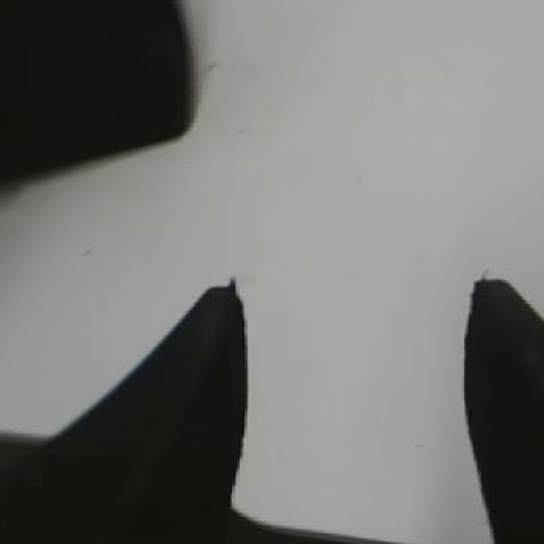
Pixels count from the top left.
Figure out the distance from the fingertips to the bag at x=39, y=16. I estimate 12.6 in.
